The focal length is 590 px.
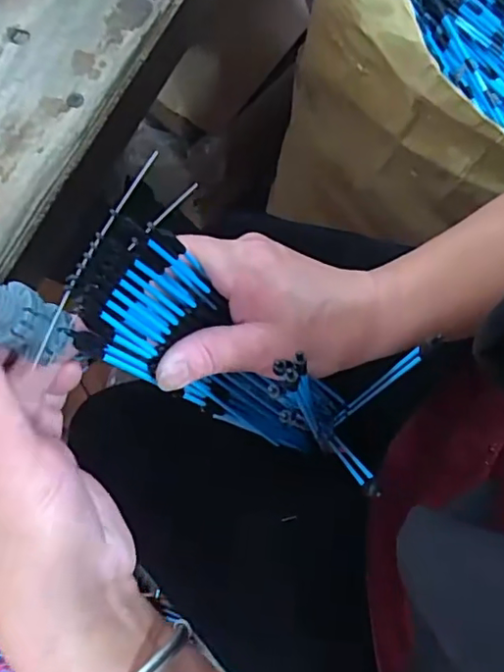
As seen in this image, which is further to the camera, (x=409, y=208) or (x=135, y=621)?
(x=409, y=208)

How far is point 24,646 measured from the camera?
7.16 inches

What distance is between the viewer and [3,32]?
0.31 meters

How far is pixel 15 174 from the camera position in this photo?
28.8cm

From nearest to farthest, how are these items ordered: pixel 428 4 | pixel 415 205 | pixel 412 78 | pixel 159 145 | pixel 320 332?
1. pixel 320 332
2. pixel 412 78
3. pixel 415 205
4. pixel 428 4
5. pixel 159 145

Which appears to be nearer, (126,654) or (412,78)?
(126,654)

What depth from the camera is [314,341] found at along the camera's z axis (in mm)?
264

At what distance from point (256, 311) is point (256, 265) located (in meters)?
0.02

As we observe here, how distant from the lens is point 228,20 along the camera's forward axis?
0.80m

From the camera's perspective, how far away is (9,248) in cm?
28.4

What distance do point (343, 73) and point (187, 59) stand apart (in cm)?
41.3

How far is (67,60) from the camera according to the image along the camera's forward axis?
306 mm

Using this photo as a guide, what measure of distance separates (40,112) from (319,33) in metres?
0.26

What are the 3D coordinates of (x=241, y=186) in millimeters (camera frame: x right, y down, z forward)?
(-18, -258, 1022)

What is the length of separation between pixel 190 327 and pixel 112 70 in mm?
144

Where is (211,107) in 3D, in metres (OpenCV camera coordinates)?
(-0.061, -0.342, 0.887)

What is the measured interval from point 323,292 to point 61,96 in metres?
0.17

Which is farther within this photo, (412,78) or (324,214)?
(324,214)

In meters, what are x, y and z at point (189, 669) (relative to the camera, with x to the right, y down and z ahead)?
(-0.022, 0.119, 0.210)

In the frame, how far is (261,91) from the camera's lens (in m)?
0.91

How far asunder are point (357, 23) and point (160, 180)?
570 mm

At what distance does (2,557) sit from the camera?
180mm

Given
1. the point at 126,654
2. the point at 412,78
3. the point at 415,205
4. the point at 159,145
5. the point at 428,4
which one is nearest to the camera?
the point at 126,654
